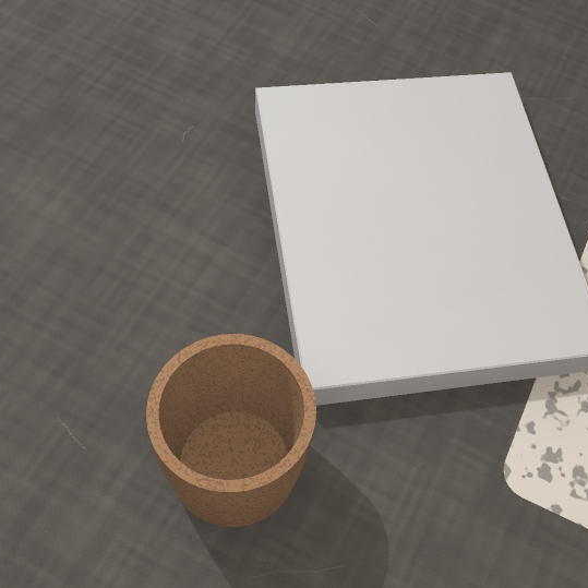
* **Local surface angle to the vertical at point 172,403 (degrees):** 2°
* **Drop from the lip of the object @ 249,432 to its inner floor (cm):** 6.6 cm
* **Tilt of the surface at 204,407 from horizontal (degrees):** 85°
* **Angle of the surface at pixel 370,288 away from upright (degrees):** 90°
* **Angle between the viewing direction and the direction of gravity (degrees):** 30°
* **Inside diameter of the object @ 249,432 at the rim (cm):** 5.7 cm
